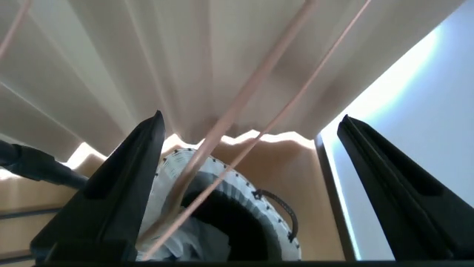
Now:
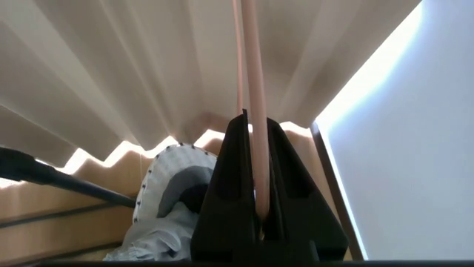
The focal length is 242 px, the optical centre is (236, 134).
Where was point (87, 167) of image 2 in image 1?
[89, 162]
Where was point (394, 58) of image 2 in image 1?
[405, 79]
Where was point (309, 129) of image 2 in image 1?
[313, 141]
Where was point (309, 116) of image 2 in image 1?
[314, 128]
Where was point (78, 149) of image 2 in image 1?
[83, 144]
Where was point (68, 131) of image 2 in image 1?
[76, 127]
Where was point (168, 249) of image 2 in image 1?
[170, 255]
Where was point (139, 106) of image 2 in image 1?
[149, 107]
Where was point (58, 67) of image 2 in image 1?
[76, 64]
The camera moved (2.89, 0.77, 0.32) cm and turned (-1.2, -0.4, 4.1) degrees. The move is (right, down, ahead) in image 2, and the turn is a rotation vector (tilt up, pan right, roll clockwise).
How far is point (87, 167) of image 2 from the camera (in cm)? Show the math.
Same point in image 1: (89, 162)
Lens distortion: small
With the camera's turn undone = (89, 162) rotated by (1.2, 0.4, -4.1) degrees = (94, 167)
Disparity in x = 94 − 87 = 7 px, too small to triangulate
Depth by eye ≈ 98.8 cm
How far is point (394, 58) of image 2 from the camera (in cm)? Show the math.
Same point in image 1: (405, 79)
Lens distortion: small
With the camera's turn undone = (405, 79) rotated by (1.2, 0.4, -4.1) degrees = (404, 61)
Disparity in x = 404 − 394 = 10 px
Pixels from centre = 404 − 236 = 168 px
Depth = (focal length × move right − pixels from centre × move ahead) / disparity = (242 × 2.89 − 168 × 0.32) / 10 = (699.38 − 53.76) / 10 = 645.62 / 10 = 64.6 cm
